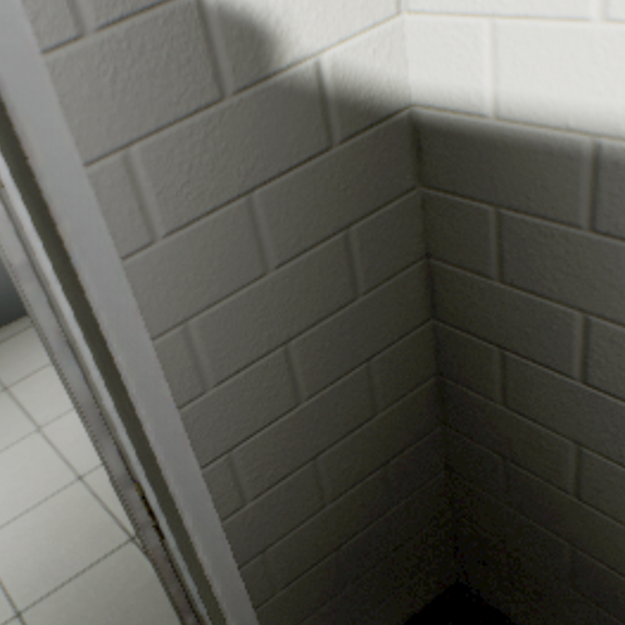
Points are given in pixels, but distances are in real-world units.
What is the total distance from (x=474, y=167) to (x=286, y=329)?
0.47 metres

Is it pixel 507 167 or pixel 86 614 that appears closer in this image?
pixel 507 167

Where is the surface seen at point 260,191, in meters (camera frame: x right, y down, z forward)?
(-0.10, -0.21, 1.44)

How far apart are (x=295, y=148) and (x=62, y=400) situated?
2.63m

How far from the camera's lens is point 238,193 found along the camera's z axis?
1415 millimetres

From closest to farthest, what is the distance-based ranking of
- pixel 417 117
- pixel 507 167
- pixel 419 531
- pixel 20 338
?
pixel 507 167
pixel 417 117
pixel 419 531
pixel 20 338

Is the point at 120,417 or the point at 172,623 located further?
the point at 172,623

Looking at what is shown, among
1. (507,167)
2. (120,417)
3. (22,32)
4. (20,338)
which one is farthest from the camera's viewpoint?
(20,338)

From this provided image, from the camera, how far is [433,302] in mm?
1844

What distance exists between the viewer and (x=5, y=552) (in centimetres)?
284

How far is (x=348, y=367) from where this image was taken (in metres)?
1.75

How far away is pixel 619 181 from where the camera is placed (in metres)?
1.33

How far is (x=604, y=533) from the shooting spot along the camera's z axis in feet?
5.68

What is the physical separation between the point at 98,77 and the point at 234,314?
0.50 metres

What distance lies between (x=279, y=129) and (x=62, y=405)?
2.62m

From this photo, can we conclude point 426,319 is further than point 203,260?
Yes

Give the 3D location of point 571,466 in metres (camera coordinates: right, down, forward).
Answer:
(0.56, 0.35, 1.72)

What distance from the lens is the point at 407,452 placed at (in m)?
2.00

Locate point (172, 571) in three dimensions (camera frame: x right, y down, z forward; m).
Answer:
(-0.32, 0.59, 1.64)

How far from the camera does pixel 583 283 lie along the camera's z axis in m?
1.47

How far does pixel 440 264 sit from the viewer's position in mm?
1763

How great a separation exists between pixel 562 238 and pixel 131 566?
1.96 metres

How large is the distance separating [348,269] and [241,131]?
40cm
